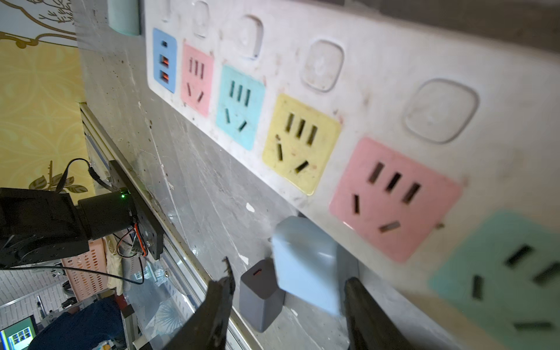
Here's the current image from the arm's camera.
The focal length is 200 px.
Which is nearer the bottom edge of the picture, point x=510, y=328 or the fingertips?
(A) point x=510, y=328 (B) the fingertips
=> A
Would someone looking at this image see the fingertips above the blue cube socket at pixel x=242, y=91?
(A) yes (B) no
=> B
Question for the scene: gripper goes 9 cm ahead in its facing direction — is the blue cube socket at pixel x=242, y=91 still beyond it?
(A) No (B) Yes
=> A
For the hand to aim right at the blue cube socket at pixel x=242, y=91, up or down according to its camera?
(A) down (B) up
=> B
